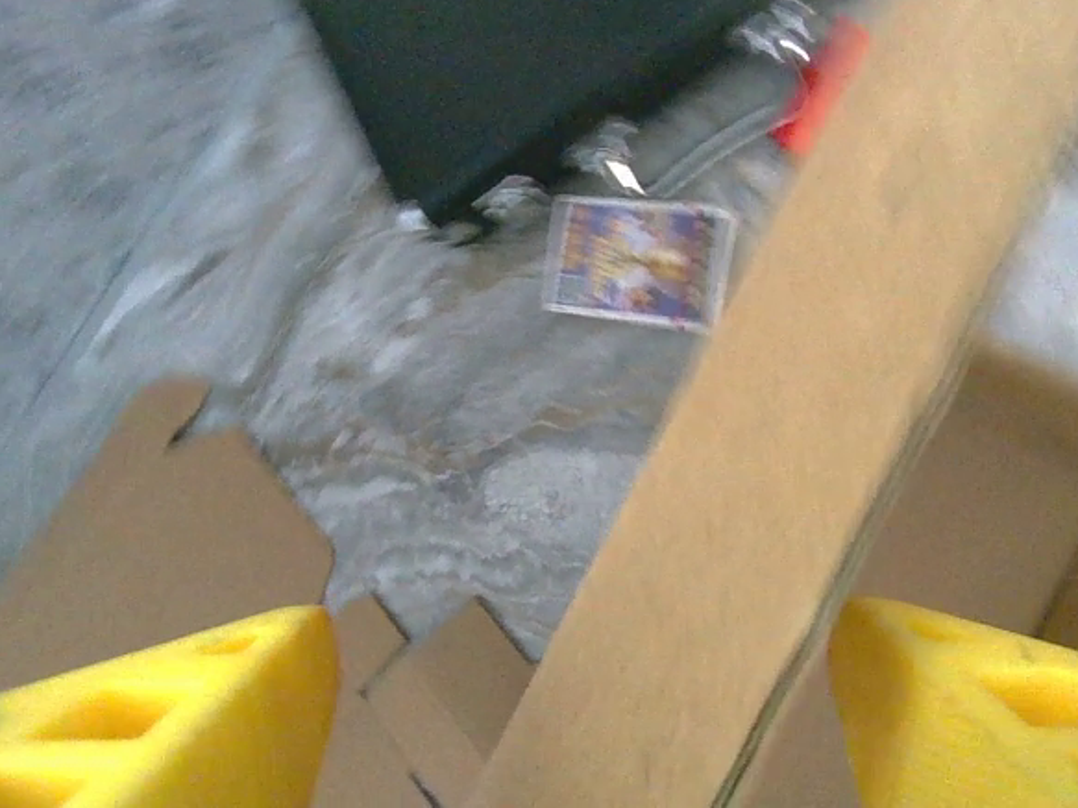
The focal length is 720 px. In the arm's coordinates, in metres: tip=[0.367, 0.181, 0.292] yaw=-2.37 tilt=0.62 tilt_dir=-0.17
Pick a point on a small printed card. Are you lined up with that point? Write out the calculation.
Small printed card: at (637, 261)
Spot straight below the gripper: (804, 461)
Gap right in the image ≈ -0.074 m
Gap up in the image ≈ 0.100 m
Image right, in the arm's axes = (cos(yaw), sin(yaw)) = (cos(-2.37), sin(-2.37)) = (-0.717, -0.697)
Image up, in the arm's axes = (-sin(yaw), cos(yaw)) = (0.697, -0.717)
Move = gap right × image right + gap up × image up = -0.074 × (-0.717, -0.697) + 0.100 × (0.697, -0.717) = (0.123, -0.020) m
Target = tip + move = (0.367, 0.181) + (0.123, -0.020) = (0.490, 0.161) m
Distance to move = √(0.123² + (-0.020)²) = 0.125 m
Lined up (within 0.02 m)? 0.125 ≥ 0.02, so no
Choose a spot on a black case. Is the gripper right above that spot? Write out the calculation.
Black case: at (485, 41)
Spot straight below the gripper: (804, 461)
Gap right in the image ≈ -0.129 m
Gap up in the image ≈ 0.200 m
Image right, in the arm's axes = (cos(yaw), sin(yaw)) = (cos(-2.37), sin(-2.37)) = (-0.717, -0.697)
Image up, in the arm's axes = (-sin(yaw), cos(yaw)) = (0.697, -0.717)
Move = gap right × image right + gap up × image up = -0.129 × (-0.717, -0.697) + 0.200 × (0.697, -0.717) = (0.232, -0.053) m
Target = tip + move = (0.367, 0.181) + (0.232, -0.053) = (0.599, 0.128) m
Distance to move = √(0.232² + (-0.053)²) = 0.238 m
Lined up (within 0.02 m)? 0.238 ≥ 0.02, so no
